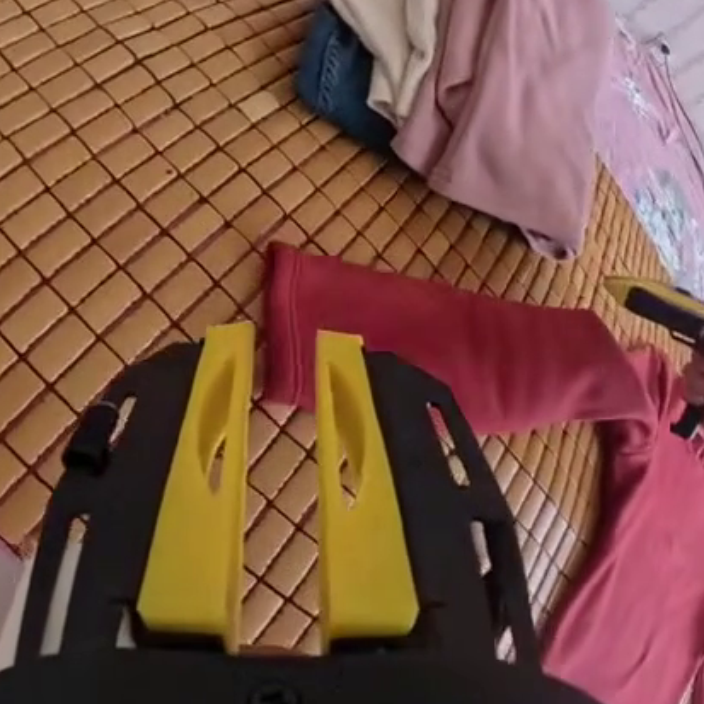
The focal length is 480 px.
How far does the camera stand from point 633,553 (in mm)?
511

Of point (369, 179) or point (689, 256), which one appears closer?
point (369, 179)

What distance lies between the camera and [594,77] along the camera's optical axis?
44.5cm

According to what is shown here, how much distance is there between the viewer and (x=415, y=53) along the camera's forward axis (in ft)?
1.19

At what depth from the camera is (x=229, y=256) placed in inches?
11.64

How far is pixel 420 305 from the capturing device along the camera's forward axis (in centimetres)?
35.0

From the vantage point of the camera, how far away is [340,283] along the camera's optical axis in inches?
12.57

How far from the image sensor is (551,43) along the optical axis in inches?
15.91

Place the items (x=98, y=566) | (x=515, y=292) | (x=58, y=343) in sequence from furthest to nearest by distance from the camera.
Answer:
(x=515, y=292) > (x=58, y=343) > (x=98, y=566)

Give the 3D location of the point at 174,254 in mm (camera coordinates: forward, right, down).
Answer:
(274, -107, -59)

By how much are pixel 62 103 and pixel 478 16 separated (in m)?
0.35

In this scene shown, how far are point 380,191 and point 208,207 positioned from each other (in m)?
0.15

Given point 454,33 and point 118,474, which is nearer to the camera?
point 118,474

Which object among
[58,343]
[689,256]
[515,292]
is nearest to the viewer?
[58,343]

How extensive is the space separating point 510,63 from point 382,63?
0.401ft

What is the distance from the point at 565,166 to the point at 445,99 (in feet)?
0.49

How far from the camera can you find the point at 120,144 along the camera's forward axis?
0.27 meters

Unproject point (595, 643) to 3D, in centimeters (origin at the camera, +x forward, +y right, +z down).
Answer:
(44.2, 27.3, 31.7)

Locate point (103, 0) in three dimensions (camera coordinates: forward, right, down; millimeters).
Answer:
(277, -186, -272)

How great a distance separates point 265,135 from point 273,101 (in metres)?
0.04

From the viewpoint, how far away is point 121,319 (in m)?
0.25

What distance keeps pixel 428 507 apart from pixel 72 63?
13.72 inches

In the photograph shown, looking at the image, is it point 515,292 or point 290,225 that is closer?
point 290,225
